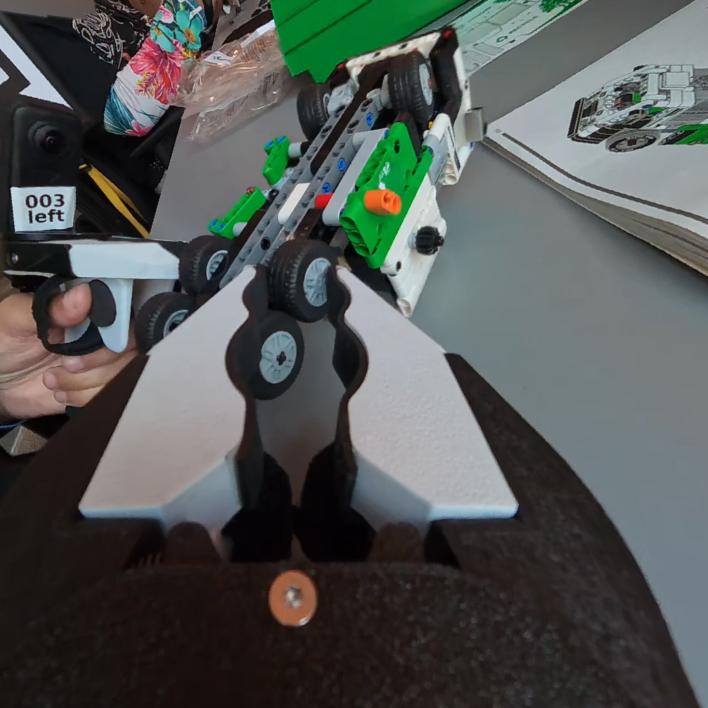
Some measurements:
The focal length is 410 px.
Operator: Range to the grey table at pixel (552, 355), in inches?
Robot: roughly 7 inches
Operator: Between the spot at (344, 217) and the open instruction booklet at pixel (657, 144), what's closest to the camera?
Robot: the spot at (344, 217)
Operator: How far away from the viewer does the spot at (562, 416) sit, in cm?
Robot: roughly 18 centimetres
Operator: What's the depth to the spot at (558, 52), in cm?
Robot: roughly 30 centimetres
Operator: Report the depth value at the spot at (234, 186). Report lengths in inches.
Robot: roughly 16 inches
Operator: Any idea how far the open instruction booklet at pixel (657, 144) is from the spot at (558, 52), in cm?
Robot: roughly 14 centimetres
